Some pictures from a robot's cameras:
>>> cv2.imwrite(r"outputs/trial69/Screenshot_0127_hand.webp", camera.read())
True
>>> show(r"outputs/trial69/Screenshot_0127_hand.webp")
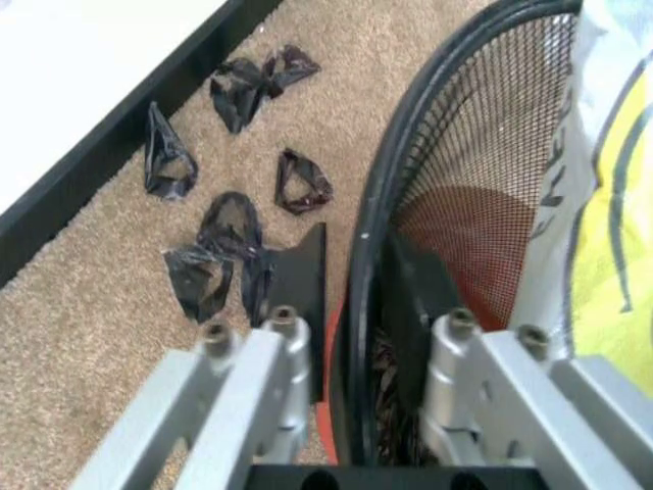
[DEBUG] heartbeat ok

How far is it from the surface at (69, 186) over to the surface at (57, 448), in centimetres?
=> 17.5 cm
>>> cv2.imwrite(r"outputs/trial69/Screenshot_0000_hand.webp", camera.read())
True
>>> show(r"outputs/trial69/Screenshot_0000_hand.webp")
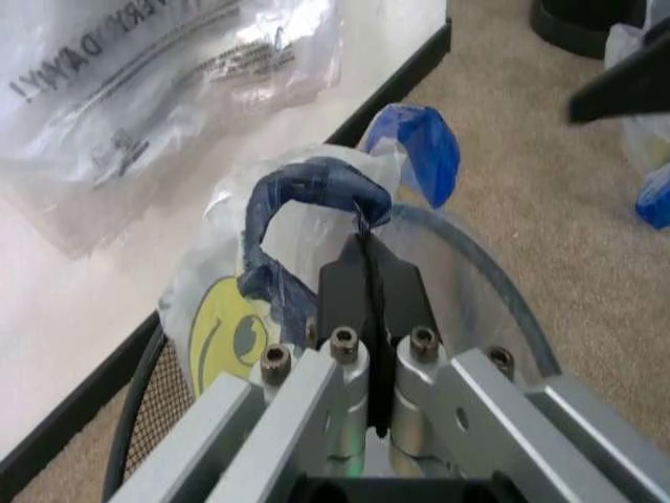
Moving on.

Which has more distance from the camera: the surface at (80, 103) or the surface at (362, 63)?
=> the surface at (362, 63)
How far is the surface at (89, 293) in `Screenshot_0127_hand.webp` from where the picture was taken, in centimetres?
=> 31.6 cm
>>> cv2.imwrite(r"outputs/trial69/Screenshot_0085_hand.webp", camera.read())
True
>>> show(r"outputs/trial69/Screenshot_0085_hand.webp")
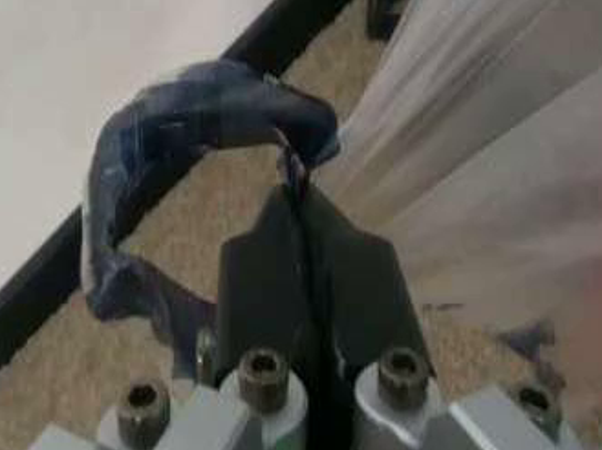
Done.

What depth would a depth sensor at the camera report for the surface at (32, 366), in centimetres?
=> 46.5 cm
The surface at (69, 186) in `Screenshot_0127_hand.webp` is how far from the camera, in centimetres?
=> 30.2 cm
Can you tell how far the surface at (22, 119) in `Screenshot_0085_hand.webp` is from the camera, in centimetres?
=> 37.6 cm
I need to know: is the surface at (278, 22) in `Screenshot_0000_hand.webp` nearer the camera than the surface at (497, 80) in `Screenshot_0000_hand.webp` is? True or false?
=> true
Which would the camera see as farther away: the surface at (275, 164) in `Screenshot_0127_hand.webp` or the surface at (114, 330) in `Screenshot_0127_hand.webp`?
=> the surface at (275, 164) in `Screenshot_0127_hand.webp`
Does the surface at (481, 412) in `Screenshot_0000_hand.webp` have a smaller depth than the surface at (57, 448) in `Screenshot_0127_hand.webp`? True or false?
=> true
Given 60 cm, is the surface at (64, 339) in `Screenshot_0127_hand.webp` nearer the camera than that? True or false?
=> true
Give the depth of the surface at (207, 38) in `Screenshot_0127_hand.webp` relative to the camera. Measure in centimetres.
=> 34.4 cm
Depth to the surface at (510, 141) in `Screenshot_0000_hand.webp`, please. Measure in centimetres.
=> 58.1 cm
